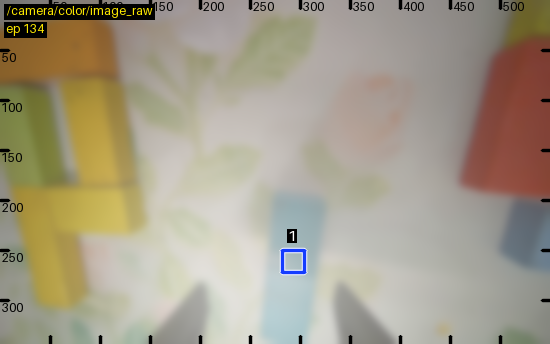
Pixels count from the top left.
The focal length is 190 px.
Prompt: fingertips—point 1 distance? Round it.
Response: 2 cm

